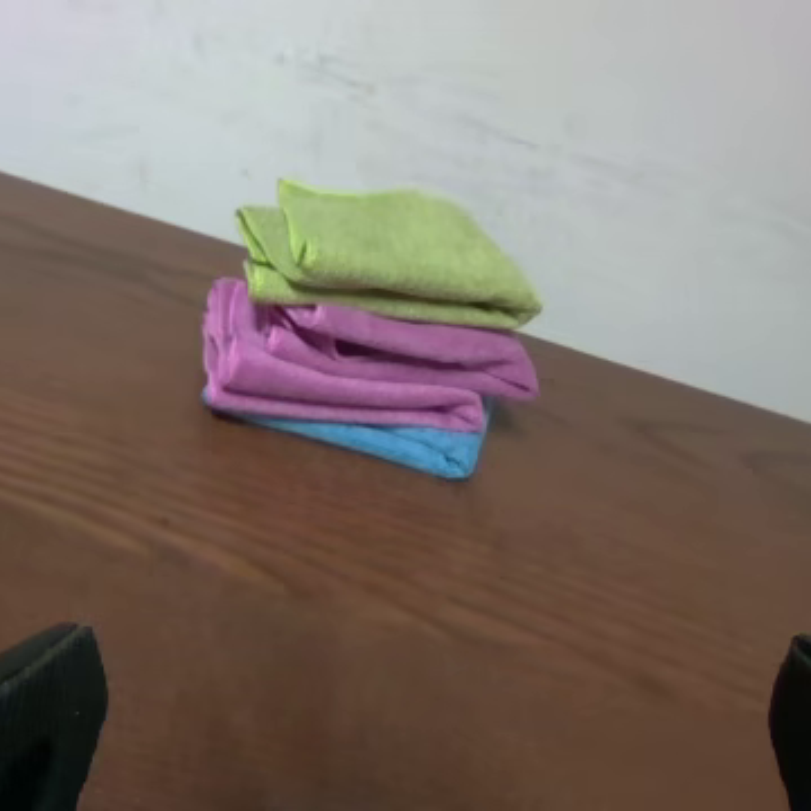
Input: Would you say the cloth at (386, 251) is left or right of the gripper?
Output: The answer is left.
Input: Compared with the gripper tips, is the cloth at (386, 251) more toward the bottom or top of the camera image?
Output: The cloth at (386, 251) is closer to the top edge than the gripper tips.
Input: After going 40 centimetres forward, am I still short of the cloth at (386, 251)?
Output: No.
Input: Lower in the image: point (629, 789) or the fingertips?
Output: In the image, point (629, 789) appears lower than the fingertips.
